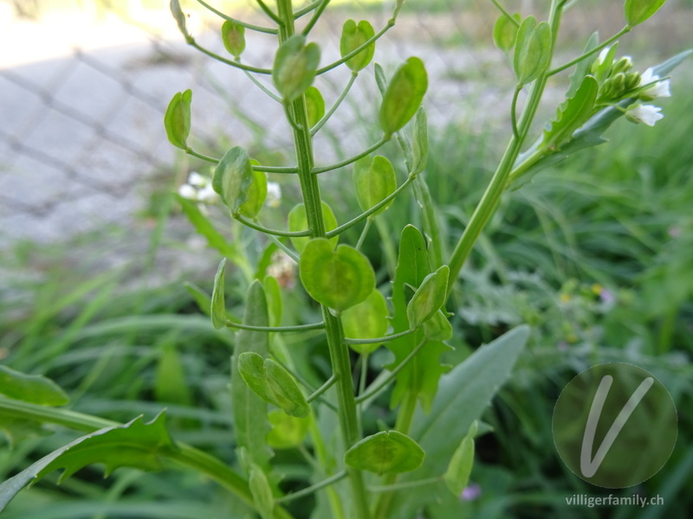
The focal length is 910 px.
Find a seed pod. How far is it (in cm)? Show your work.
Pixel: (403, 95)
Edges: (385, 135), (419, 60)
Apparent span = √((419 - 385)² + (135 - 60)²) = 82 px
Real span ≈ 1.2 cm
Distance from the camera = focal length · real span / apparent span = 910 · 1.2 / 82 = 13.3 cm
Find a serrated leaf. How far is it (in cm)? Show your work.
Pixel: (241, 391)
Edges: (251, 460), (255, 280)
Apparent span = √((255 - 251)² + (460 - 280)²) = 180 px
Real span ≈ 3.5 cm
Distance from the camera = focal length · real span / apparent span = 910 · 3.5 / 180 = 17.7 cm
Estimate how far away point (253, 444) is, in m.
0.179
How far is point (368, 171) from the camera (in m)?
0.161
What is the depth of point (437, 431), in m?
0.200
